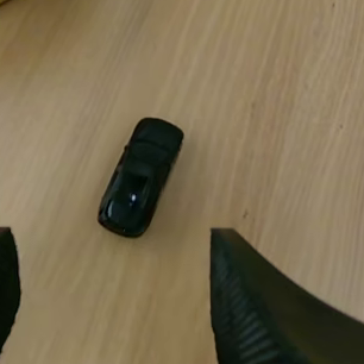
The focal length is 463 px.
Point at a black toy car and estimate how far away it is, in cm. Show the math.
Pixel: (142, 176)
Edge pixels: (116, 234), (164, 120)
Size in the image = sqrt((164 - 116)^2 + (234 - 120)^2) = 124 px
Real size: about 6.7 cm
Distance = focal length * real size / size in the image = 463 * 6.7 / 124 = 25.0 cm
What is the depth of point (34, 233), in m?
0.248
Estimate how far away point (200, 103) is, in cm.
27.7
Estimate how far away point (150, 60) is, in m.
0.289
